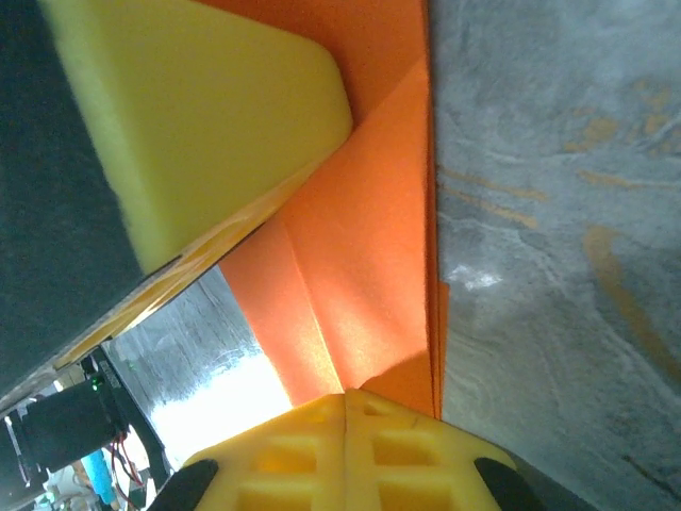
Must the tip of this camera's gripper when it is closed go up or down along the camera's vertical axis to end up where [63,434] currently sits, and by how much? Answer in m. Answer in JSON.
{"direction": "down", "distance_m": 0.112}

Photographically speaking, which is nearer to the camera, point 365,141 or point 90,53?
point 90,53

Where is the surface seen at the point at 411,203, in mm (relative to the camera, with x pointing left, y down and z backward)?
(-11, -8, -65)

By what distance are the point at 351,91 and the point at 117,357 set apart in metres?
0.347

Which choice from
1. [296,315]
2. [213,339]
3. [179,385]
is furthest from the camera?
[179,385]

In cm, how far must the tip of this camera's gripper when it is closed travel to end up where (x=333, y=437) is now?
2.3

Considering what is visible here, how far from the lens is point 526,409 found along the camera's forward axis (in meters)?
0.061

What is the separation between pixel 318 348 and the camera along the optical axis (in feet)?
0.320

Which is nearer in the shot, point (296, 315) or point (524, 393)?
point (524, 393)

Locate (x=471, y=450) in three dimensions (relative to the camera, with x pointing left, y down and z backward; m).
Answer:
(-0.020, 0.031, -0.065)

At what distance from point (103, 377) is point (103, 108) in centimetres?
39.9

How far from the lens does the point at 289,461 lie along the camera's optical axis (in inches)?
2.85

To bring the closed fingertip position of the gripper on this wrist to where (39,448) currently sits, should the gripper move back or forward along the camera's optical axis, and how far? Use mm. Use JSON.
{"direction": "forward", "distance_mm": 236}

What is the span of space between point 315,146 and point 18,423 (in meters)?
0.397

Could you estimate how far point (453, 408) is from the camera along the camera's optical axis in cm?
7.2

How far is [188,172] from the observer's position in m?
0.049

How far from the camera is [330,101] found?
0.063 meters

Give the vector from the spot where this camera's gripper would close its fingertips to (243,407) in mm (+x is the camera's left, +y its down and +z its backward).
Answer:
(37, 20, -57)

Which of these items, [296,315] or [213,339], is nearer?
[296,315]

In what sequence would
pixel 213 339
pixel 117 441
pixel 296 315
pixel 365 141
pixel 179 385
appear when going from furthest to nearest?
pixel 117 441, pixel 179 385, pixel 213 339, pixel 296 315, pixel 365 141

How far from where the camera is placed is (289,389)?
0.381 ft

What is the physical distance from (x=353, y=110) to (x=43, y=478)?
412 millimetres

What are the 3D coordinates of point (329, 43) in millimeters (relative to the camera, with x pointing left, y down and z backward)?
(2, -34, -66)

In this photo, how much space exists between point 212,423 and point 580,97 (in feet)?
0.619

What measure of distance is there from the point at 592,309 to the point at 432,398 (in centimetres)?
3.4

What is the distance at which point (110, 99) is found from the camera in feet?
0.147

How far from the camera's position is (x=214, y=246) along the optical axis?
66mm
